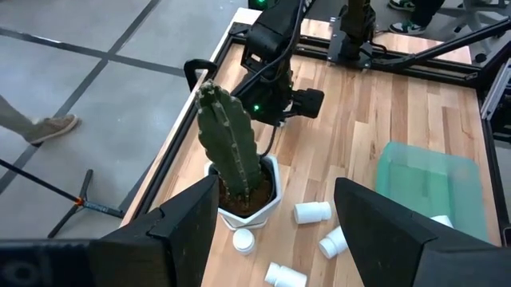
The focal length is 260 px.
### If you traced a finger across the picture starting from its right side, would it hit the tall green cactus after the white bottle at column 311, row 211? Answer in JSON.
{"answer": "yes"}

### To widen the gap between the white bottle at column 311, row 211 and the tall green cactus by moving only the tall green cactus, should it be shoved right or left in the image? Answer in JSON.
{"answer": "left"}

### With +z pointing forward from the camera, does the white bottle at column 311, row 211 have the greater z coordinate compared with the tall green cactus? Answer in JSON.
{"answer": "yes"}

### If the lens is focused on the white bottle at column 311, row 211, should I tell the photographer to turn the focus nearer or farther to sharpen the tall green cactus? Answer in JSON.
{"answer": "nearer"}

### With the gripper at the image centre, which of its sides is more likely to bump the green basket at column 428, row 179, right or left? Answer in JSON.
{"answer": "right"}

